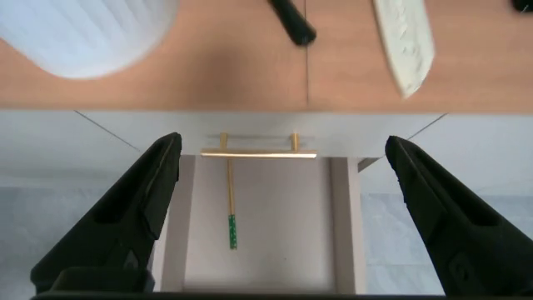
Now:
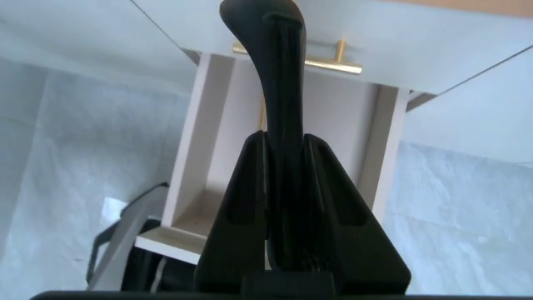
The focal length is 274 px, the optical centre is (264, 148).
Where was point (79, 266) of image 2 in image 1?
out of view
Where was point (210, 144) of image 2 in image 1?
[183, 239]
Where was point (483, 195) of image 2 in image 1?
hidden
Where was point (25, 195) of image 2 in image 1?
out of view
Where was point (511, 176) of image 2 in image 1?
hidden
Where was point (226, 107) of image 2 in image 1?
[194, 198]
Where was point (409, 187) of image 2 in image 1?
[378, 234]
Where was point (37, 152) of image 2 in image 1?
out of view
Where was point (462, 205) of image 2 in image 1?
hidden
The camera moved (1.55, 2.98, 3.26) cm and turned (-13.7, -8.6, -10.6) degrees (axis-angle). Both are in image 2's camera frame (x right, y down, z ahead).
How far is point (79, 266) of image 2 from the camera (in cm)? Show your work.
Match in image 1: out of view, so can't triangulate
Depth by eye ≈ 114.6 cm
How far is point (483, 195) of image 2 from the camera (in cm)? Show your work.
Match in image 1: hidden, so can't triangulate
Depth by eye ≈ 90.9 cm
